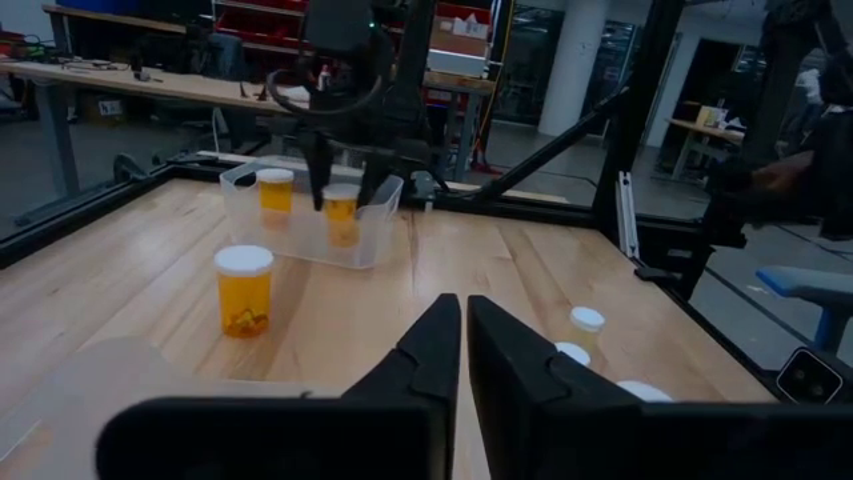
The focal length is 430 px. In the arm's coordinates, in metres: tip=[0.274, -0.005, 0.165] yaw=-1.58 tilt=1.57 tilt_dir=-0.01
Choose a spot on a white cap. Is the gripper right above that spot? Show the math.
White cap: pixel (244, 260)
Spot straight below the gripper: below the picture
Error right in the picture ≈ -0.151 m
Error up in the picture ≈ 0.230 m
Picture right, in the arm's axes = (cos(yaw), sin(yaw)) = (cos(-1.58), sin(-1.58)) = (-0.009, -1.000)
Picture up, in the arm's axes = (-sin(yaw), cos(yaw)) = (1.000, -0.009)
Move = error right · picture right + error up · picture up = -0.151 · (-0.009, -1.000) + 0.230 · (1.000, -0.009) = (0.231, 0.149) m
Goal = tip + move = (0.274, -0.005) + (0.231, 0.149) = (0.505, 0.144) m
Distance to move = √(0.231² + 0.149²) = 0.275 m
Lined up (within 0.02 m)? 0.275 ≥ 0.02, so no
